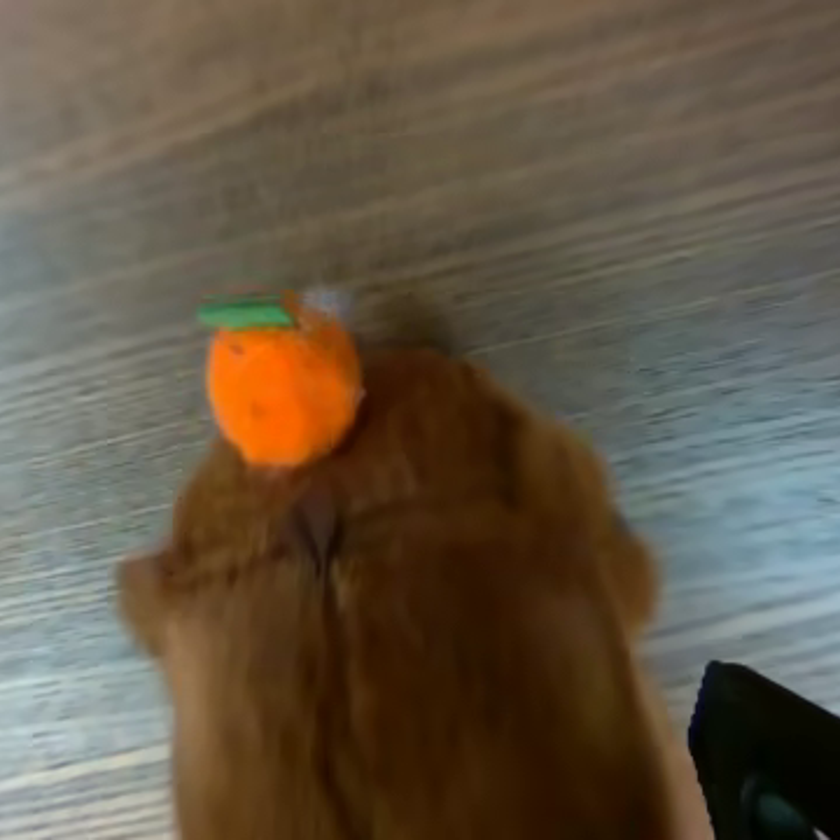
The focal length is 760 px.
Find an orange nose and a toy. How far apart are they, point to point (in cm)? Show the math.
Orange nose: at (281, 393), depth ≈ 9.5 cm
Toy: at (402, 631), depth ≈ 8.7 cm
Gap in the image plane ≈ 3.1 cm
Depth gap = 9.5 - 8.7 = 0.8 cm
Distance = √(gap in the image plane² + depth gap²) = √(3.1² + 0.8²) = 3.2 cm
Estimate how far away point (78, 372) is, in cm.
14.6
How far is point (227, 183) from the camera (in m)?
0.133
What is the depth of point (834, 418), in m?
0.141
